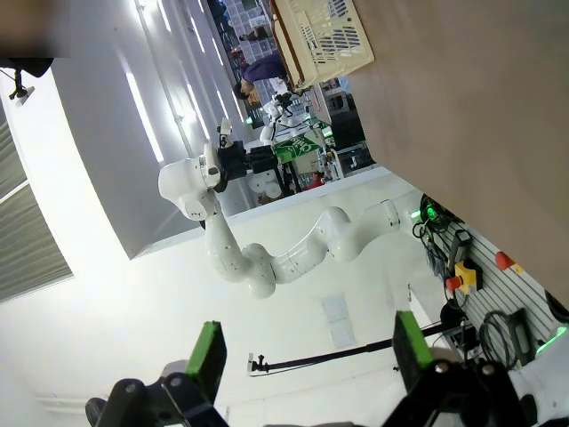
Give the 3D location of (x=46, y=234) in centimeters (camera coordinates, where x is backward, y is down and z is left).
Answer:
(-227.6, 10.7, 213.6)

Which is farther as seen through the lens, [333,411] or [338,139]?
[338,139]

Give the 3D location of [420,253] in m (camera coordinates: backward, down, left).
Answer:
(-2.243, 0.228, -0.969)

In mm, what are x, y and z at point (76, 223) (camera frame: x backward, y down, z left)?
(-2088, 11, 1616)

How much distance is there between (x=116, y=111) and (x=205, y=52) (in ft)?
13.318

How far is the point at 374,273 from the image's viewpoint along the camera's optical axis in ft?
7.462

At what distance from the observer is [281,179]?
5.595 meters

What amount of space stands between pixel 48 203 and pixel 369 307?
2.645 meters

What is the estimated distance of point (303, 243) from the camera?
1.098m

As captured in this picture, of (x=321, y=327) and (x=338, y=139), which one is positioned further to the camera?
(x=338, y=139)

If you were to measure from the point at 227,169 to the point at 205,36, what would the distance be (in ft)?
21.724

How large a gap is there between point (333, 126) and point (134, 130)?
1908 mm

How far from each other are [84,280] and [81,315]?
1.322 feet

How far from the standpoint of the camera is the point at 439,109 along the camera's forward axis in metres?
0.505

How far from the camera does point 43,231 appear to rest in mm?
2264

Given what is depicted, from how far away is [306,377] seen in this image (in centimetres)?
261.7

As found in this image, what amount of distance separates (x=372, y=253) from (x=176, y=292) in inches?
57.74

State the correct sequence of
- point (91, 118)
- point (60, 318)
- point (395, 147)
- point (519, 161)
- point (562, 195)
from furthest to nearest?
point (60, 318) > point (91, 118) > point (395, 147) > point (519, 161) > point (562, 195)

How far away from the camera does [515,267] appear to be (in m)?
0.489

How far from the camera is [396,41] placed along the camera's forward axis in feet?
1.814

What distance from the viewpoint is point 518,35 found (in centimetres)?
23.3

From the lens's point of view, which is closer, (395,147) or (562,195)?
(562,195)

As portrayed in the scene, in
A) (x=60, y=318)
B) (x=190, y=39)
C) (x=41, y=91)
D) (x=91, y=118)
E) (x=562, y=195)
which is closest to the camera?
(x=562, y=195)
